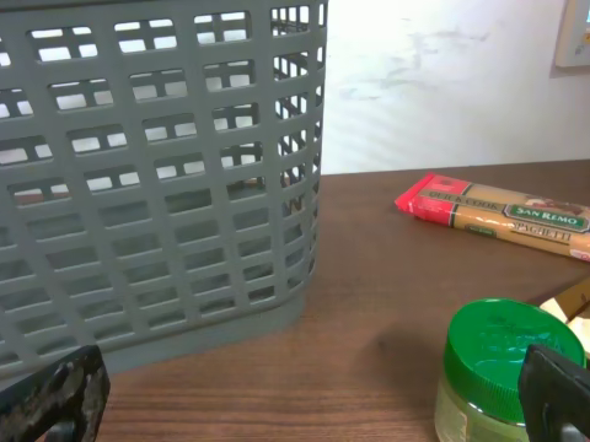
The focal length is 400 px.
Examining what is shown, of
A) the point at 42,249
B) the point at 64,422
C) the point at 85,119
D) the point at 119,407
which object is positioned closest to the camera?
the point at 64,422

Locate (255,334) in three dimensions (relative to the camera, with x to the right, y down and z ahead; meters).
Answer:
(-0.033, 0.095, 0.335)

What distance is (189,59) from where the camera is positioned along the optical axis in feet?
0.66

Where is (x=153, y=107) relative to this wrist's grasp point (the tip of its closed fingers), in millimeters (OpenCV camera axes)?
(-78, -93, 114)

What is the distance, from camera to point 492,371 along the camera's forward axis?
0.19 metres

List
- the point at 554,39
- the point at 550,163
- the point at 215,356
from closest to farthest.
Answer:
the point at 215,356, the point at 554,39, the point at 550,163

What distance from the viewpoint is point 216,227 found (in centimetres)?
26.8

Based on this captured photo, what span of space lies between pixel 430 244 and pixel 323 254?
118 millimetres

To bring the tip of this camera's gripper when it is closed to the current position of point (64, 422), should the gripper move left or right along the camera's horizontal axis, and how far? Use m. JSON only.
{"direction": "left", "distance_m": 0.049}

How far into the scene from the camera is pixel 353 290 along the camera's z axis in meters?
0.38

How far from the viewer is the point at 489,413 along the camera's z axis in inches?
7.51

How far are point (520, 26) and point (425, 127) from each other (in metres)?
0.17

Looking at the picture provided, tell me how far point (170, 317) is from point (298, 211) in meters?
0.12

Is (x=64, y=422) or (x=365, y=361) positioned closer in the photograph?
(x=64, y=422)

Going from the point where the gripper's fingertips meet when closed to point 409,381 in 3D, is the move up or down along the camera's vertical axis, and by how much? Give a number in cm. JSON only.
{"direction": "down", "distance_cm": 8.2}

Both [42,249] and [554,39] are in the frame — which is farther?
[554,39]

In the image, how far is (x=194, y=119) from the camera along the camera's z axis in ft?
0.71

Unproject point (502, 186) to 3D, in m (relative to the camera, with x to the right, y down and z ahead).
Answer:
(0.288, -0.049, 0.538)

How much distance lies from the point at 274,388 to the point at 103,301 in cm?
13.4

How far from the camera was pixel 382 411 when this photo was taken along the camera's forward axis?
10.46 inches

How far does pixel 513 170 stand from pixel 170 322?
530mm

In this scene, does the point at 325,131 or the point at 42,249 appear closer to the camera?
the point at 42,249

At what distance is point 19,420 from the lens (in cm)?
6.7

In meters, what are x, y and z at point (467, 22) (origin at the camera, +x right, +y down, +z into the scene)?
(0.228, -0.262, 0.510)

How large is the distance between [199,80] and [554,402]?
197 mm

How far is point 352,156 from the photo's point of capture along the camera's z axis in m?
0.61

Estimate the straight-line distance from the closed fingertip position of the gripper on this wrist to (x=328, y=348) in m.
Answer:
0.23
